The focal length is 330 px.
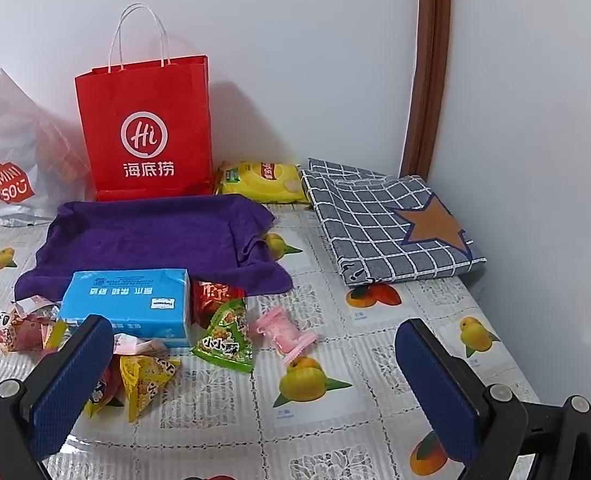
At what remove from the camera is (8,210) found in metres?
0.477

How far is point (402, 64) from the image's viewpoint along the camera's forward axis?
64.8 centimetres

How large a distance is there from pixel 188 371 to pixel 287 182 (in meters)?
0.418

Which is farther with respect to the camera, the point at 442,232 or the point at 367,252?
the point at 442,232

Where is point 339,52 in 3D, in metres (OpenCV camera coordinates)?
(0.100, -0.385, 0.611)

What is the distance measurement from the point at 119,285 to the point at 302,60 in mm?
542

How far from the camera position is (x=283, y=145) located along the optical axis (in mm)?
704

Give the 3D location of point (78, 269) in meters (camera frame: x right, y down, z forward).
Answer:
(-0.331, 0.050, 0.433)

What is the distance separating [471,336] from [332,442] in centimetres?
24.2

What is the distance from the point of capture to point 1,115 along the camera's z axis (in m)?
0.359

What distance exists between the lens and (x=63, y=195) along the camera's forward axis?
50.9 cm

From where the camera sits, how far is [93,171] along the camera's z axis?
20.58 inches

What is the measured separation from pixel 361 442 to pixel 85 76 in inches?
25.20

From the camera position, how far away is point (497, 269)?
530 mm

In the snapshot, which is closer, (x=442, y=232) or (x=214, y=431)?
(x=214, y=431)

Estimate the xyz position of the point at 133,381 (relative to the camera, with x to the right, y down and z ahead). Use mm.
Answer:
(-150, 139, 270)

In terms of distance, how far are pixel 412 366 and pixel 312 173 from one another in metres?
0.570

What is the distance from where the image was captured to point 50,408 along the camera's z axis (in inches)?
2.27

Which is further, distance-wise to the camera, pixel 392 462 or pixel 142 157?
pixel 142 157

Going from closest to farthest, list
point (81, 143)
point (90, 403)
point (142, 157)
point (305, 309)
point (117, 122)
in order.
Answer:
point (90, 403), point (305, 309), point (117, 122), point (142, 157), point (81, 143)

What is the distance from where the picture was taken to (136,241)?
510mm

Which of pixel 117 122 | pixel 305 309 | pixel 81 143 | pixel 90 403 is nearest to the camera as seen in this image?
pixel 90 403

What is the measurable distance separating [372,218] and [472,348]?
0.297 meters
